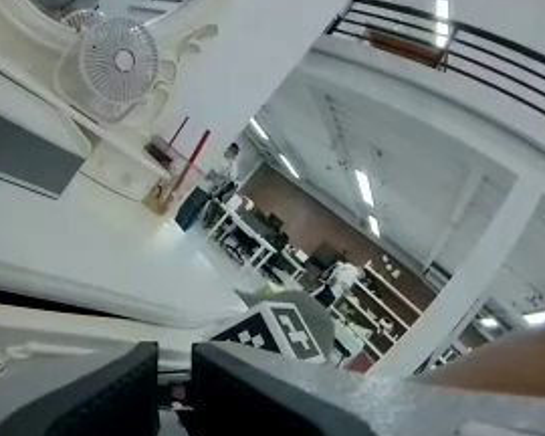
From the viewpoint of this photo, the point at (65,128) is 12.6 inches away.
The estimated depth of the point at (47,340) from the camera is 8.5 inches.
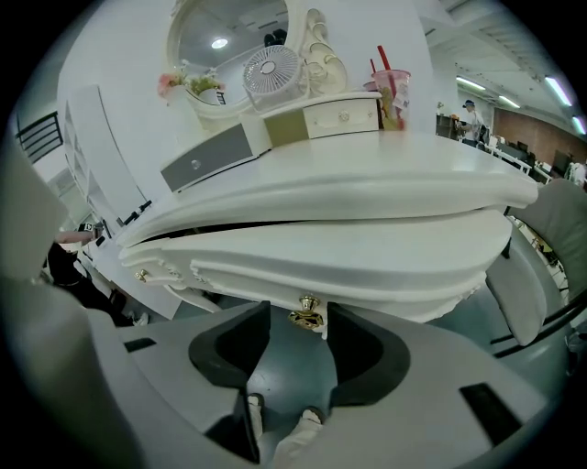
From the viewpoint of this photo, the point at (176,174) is 9.4 inches away.
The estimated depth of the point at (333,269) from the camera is 3.6 inches.
